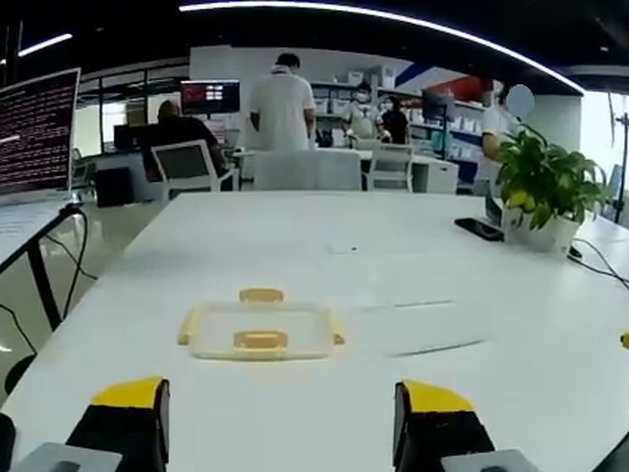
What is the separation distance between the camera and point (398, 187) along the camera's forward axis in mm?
3392

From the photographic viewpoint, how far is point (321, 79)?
5.212 metres

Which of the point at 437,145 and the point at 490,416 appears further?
the point at 437,145

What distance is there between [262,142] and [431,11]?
3.287 m

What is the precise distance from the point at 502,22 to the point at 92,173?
6725 mm

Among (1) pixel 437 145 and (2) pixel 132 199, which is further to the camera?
(1) pixel 437 145

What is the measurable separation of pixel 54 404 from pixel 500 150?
3.580 feet

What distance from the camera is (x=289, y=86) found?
8.109 ft

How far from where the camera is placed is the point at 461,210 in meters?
1.076

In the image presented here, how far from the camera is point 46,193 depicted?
39.1cm

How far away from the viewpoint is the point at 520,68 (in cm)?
469.4

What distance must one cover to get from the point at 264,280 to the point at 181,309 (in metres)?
0.153

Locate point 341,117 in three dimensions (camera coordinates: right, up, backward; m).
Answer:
(0.508, 2.116, -5.341)

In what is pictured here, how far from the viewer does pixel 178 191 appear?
2275mm

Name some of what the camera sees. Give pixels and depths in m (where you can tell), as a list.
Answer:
- white table (304, 465): 0.211 m
- potted plant (543, 184): 0.655 m
- dark phone (480, 230): 0.826 m
- clear plastic food container (259, 329)
- clear lid (422, 324)

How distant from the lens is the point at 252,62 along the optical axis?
4.937 meters

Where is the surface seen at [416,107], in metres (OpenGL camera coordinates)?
(1.786, 2.185, -4.851)

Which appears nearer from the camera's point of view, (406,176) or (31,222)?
(31,222)
